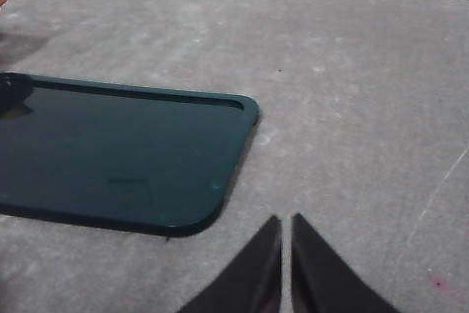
Relative to the gripper, how far over to the left or right is the tray at [98, 153]? No need to be exact. -> That's 0.14 meters to the left.
How much does the wrist need to advance for the fingertips to be even with the tray at [98, 153]? No need to be exact. -> That'd be 0.20 meters.
